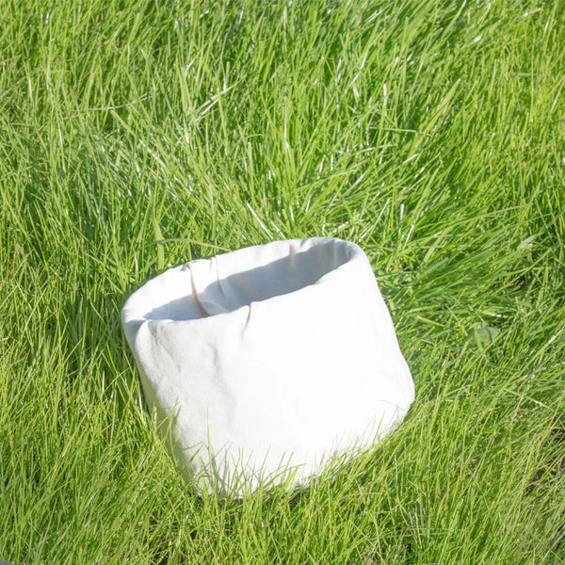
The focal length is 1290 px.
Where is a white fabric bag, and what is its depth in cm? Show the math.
Position in the image: (268, 360)
Endpoints: (141, 371), (398, 351)
Apparent span = sqrt((398 - 141)^2 + (371 - 351)^2) = 258 px
Real span: about 22.0 cm
Depth = focal length * real span / apparent span = 1290 * 22.0 / 258 = 110.0 cm
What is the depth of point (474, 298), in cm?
141.3
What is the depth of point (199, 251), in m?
1.362
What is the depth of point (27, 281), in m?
1.360
